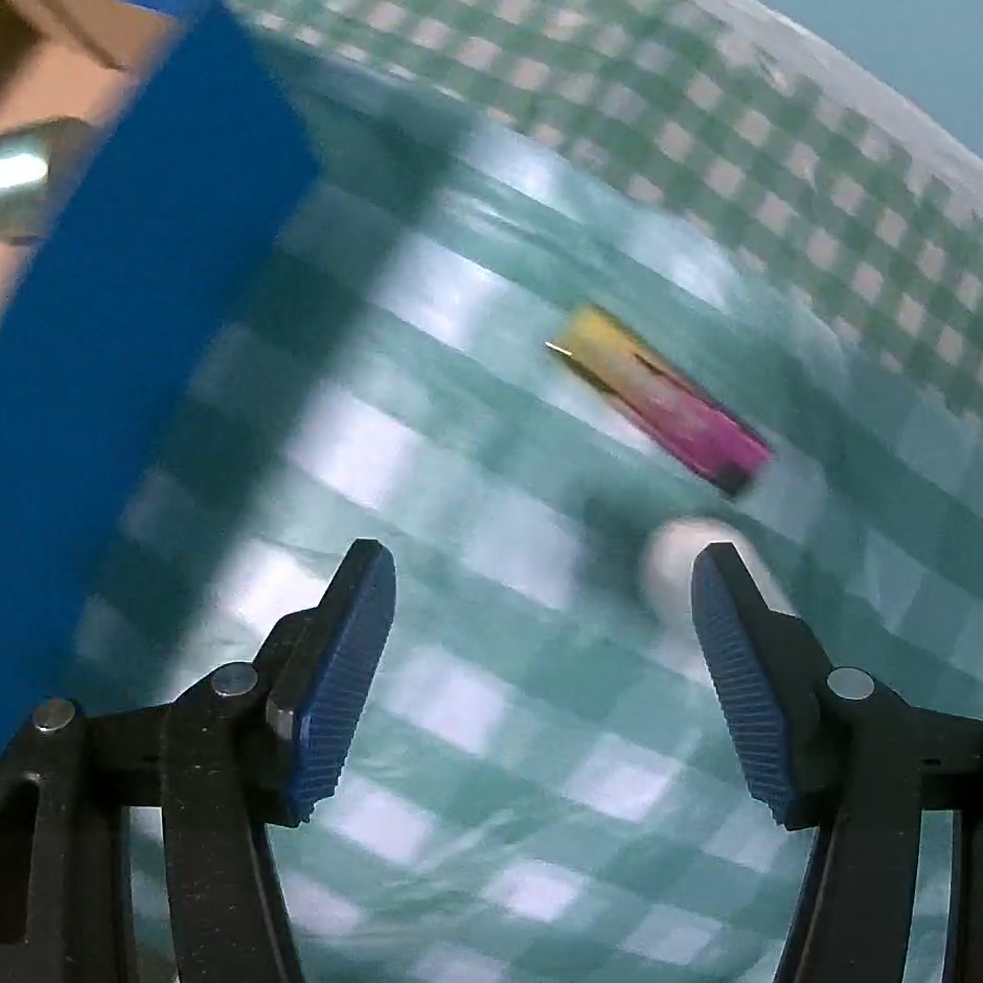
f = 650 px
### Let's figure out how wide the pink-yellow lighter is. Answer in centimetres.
2.3 cm

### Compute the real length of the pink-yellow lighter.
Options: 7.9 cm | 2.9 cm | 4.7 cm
7.9 cm

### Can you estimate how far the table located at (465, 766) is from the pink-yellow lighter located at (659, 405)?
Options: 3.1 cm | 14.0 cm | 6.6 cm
14.0 cm

